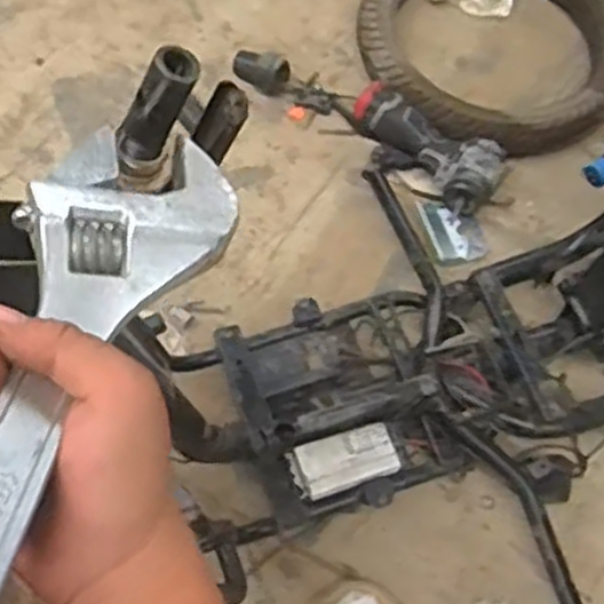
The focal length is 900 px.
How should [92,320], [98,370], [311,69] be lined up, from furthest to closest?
[311,69], [92,320], [98,370]

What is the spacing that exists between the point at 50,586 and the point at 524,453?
702 mm

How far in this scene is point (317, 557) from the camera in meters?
0.954

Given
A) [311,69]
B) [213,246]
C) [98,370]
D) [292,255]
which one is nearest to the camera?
[98,370]

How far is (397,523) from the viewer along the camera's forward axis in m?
0.971

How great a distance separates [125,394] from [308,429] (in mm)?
573

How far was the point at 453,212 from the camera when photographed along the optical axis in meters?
1.106

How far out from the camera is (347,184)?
1.168m

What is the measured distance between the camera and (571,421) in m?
0.969

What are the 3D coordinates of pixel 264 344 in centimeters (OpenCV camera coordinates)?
(-4.2, 4.8, 100.2)

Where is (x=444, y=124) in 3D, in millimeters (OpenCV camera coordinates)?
(176, -222, 1140)

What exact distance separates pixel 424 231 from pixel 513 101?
0.273 metres

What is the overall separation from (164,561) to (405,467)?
2.142 feet

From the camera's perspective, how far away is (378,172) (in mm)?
1143

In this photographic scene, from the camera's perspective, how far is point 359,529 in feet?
3.163

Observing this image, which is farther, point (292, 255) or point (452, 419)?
point (292, 255)

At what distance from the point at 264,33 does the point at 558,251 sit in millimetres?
505

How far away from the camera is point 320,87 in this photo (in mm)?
1222

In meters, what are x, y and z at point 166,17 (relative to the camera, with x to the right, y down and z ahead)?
(-0.192, -0.401, 1.261)

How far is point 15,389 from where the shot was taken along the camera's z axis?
34.2 cm

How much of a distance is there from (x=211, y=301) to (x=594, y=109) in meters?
0.549

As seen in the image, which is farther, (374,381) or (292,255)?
(292,255)

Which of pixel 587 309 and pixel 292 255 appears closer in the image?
pixel 587 309
